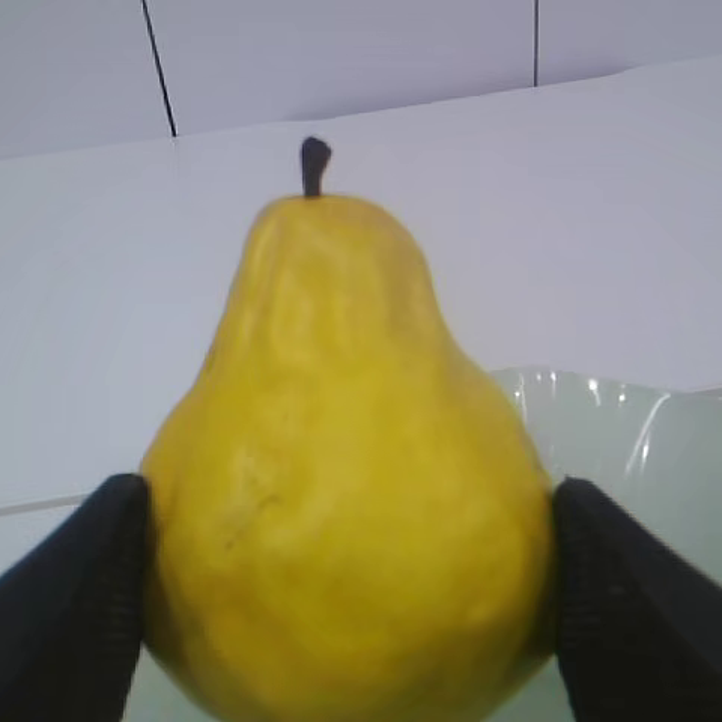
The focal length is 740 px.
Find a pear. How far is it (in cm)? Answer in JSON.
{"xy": [354, 552], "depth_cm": 8.7}
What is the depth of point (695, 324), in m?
0.342
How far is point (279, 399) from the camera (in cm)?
9.5
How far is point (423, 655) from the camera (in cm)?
8.8
